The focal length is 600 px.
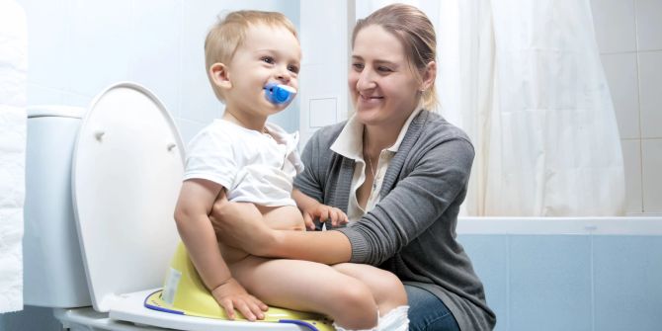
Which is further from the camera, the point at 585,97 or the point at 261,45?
the point at 585,97

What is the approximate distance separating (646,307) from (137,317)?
1.24 metres

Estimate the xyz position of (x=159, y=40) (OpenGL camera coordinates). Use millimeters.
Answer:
(-387, 283, -1355)

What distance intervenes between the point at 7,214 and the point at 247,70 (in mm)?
405

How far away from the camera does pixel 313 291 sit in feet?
2.56

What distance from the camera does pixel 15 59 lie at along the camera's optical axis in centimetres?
86

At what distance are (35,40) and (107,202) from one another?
0.31 meters

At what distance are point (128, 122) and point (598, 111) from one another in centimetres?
126

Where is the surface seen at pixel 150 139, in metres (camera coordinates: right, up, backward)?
(-0.32, 0.05, -1.08)

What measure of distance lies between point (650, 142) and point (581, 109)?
2.37 ft

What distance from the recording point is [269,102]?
3.16 feet

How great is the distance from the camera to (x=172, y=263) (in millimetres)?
898

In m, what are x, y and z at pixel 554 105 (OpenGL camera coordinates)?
(0.62, 0.17, -1.67)

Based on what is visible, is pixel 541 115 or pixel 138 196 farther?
pixel 541 115

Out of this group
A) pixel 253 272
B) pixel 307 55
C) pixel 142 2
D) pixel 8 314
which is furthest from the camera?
pixel 307 55

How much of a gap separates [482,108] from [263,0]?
0.73 m

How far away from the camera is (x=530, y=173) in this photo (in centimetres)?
166

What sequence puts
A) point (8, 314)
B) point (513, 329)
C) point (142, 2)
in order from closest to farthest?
point (8, 314) < point (142, 2) < point (513, 329)

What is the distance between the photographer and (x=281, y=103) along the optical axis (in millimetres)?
967

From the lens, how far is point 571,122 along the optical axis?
166 cm

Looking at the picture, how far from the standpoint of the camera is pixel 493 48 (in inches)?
69.1

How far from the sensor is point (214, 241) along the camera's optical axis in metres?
0.84
